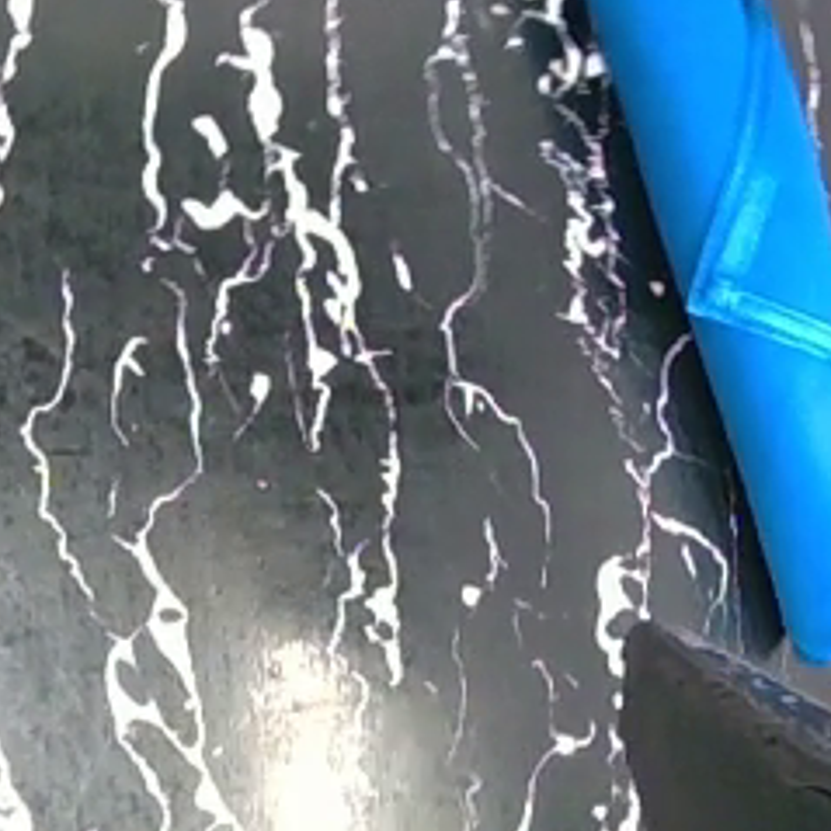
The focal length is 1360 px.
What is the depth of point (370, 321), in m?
0.384
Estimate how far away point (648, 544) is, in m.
0.433
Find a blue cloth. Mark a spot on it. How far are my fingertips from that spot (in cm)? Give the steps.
Where the fingertips would meet: pixel (231, 648), depth ≈ 14.9 cm
Blue cloth: pixel (679, 15), depth ≈ 40.9 cm
Ahead = object depth - fingertip depth = 40.9 - 14.9 = 26.0 cm
Right of the fingertips ≈ 13.3 cm
Down from the fingertips ≈ -15.8 cm
Distance = √(ahead² + right² + down²) = √(26.0² + 13.3² + (-15.8)²) = 33.2 cm
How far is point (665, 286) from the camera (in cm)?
44.3
